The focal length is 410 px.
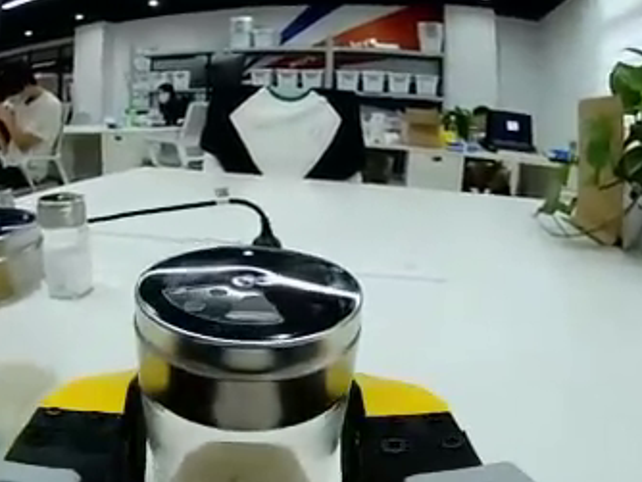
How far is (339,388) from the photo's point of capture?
0.087 m

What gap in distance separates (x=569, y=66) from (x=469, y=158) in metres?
2.352

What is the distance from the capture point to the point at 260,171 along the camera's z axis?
1.099 m

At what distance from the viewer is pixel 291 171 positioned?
1.110m

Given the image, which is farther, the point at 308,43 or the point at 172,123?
the point at 308,43

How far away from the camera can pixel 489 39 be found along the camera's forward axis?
4396 millimetres

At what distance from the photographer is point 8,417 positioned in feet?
0.362

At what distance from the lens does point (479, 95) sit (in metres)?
4.545

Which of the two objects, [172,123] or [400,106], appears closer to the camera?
[172,123]

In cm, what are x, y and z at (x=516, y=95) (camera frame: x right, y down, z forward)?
(258.7, -175.4, 456.2)

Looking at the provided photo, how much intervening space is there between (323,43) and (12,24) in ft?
15.718

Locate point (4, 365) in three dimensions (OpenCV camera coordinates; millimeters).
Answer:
(-108, 49, 107)

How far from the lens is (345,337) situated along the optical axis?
0.083 meters

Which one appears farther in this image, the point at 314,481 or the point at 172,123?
the point at 172,123

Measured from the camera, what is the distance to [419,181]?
264.3 cm

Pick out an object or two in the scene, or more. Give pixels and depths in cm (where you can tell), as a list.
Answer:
- white bench (631,369)
- steel lid (248,409): 7.5 cm

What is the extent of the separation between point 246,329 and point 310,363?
0.56 inches

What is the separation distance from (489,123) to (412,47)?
2299mm
